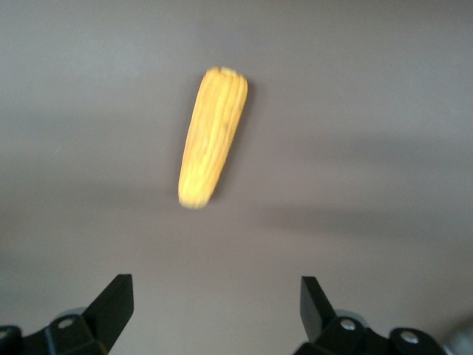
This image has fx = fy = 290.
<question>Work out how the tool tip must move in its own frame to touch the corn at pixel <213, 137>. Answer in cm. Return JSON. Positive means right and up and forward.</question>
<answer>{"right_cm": -1.4, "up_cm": 8.7, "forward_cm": 14.9}</answer>
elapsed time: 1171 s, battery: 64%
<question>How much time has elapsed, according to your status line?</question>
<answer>The elapsed time is 1171 s.</answer>
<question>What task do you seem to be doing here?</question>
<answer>I seem to be reaching towards a yellow, corn-like object, perhaps to pick it up.</answer>
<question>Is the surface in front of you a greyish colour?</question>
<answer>Yes, it's greyish.</answer>
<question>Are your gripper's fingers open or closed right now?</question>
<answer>They are open, with a wide gap between them.</answer>
